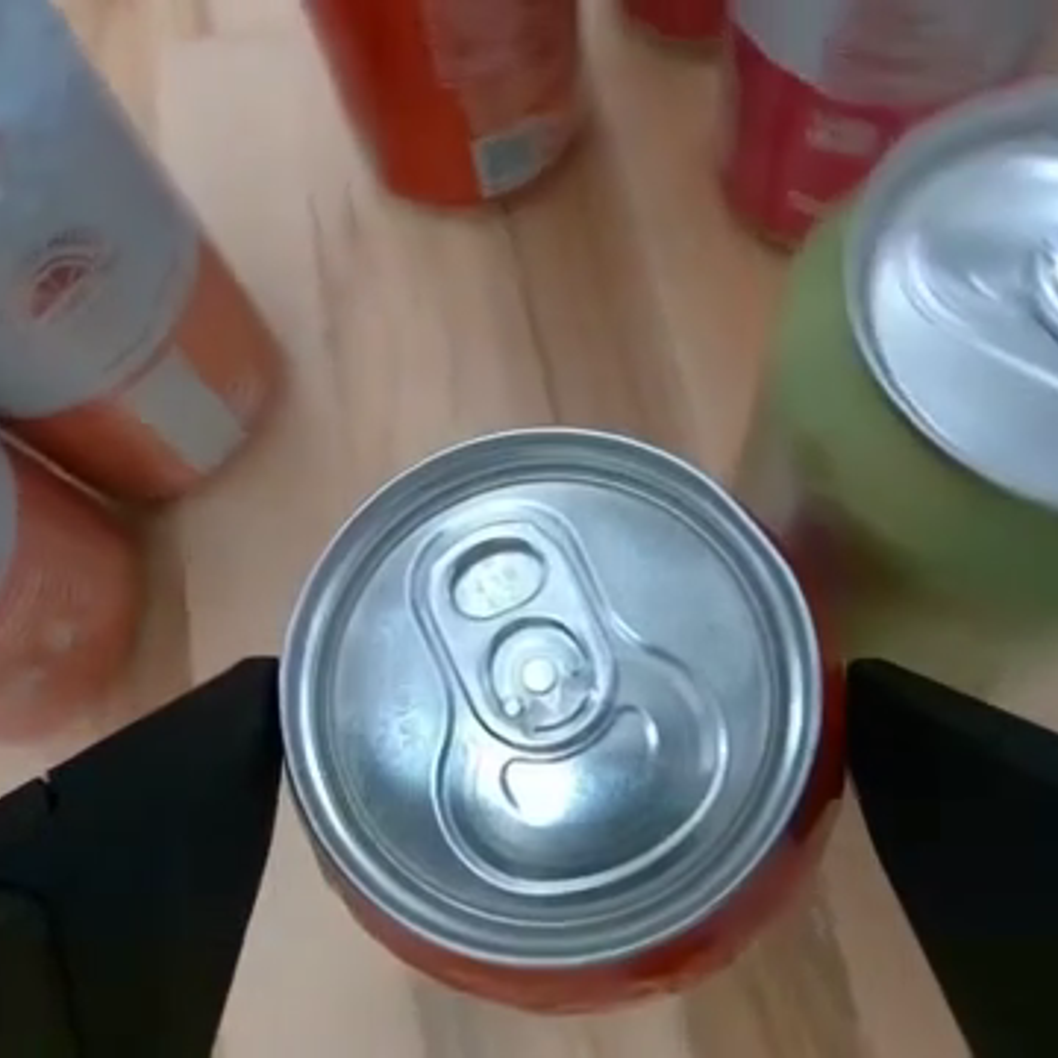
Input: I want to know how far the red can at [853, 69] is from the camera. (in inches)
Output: Approx. 7.2 inches
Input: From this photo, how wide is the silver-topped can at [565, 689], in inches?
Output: Approx. 2.1 inches
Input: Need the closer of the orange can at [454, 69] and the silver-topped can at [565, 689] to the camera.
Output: The silver-topped can
